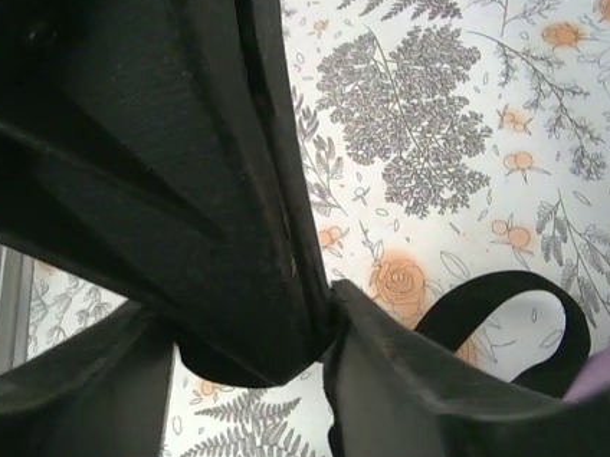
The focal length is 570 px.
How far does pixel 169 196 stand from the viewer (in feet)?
0.33

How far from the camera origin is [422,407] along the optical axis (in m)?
0.07

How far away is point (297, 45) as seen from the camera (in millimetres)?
418

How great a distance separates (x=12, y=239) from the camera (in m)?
0.10

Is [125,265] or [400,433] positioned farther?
[125,265]

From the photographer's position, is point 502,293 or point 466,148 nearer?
point 502,293

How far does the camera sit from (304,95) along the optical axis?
0.40 metres

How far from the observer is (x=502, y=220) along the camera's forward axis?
31.8 centimetres

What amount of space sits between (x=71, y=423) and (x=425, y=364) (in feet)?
0.17

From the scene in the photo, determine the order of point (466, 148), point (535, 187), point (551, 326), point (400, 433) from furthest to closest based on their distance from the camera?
point (466, 148) → point (535, 187) → point (551, 326) → point (400, 433)

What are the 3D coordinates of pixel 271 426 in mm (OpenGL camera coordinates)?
(-18, -105, -303)

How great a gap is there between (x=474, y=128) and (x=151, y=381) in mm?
284

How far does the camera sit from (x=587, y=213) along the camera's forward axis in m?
0.31

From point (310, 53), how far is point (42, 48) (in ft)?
1.10

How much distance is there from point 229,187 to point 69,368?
0.04m

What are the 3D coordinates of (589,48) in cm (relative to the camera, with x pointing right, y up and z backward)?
(17.0, 10.8, -34.9)

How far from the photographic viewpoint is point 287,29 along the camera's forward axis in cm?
42.9

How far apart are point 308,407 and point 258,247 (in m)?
0.22

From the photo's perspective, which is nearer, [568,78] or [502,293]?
[502,293]

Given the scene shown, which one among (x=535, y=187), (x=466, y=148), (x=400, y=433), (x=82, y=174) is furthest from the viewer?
(x=466, y=148)

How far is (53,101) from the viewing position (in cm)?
9.9

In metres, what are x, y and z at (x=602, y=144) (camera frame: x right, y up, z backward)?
(0.162, 0.046, -0.321)

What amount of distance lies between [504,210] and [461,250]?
3.3 centimetres
